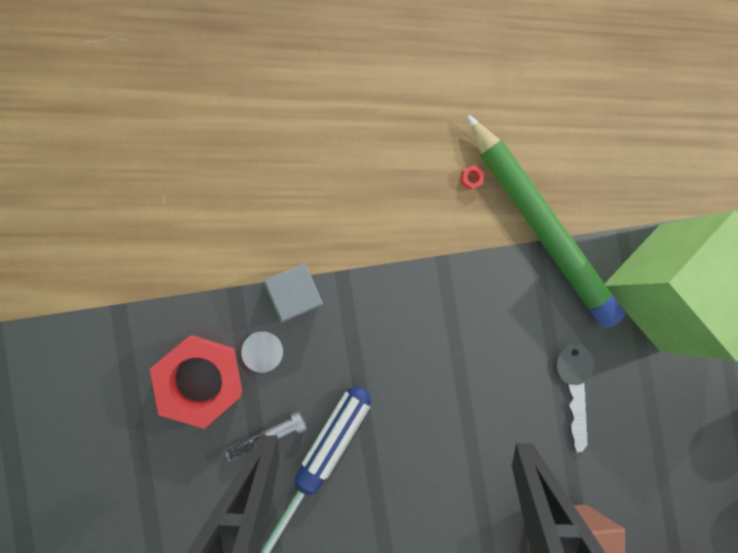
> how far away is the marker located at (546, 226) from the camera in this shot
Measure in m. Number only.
0.260
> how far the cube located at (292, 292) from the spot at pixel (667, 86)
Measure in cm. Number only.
22.4
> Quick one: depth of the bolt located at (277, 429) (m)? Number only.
0.237
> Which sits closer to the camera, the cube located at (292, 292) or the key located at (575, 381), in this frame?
cube
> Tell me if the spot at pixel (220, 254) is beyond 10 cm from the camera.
yes
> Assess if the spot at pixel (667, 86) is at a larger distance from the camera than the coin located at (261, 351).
yes
